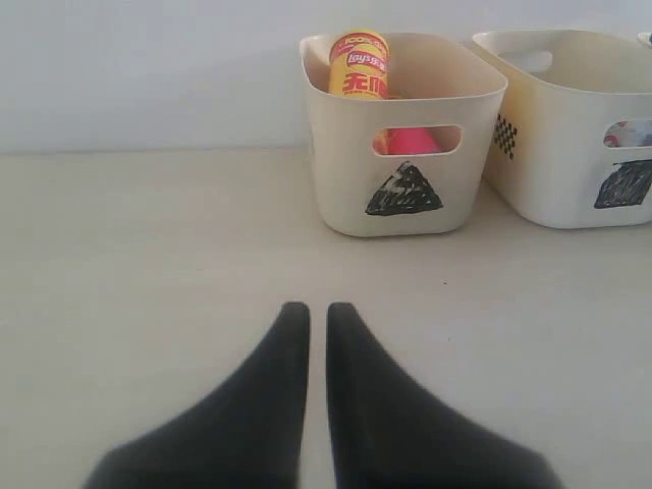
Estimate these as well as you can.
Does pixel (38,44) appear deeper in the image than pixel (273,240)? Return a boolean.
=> true
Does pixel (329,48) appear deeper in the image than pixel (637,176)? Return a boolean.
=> true
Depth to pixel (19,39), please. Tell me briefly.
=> 580 millimetres, roughly.
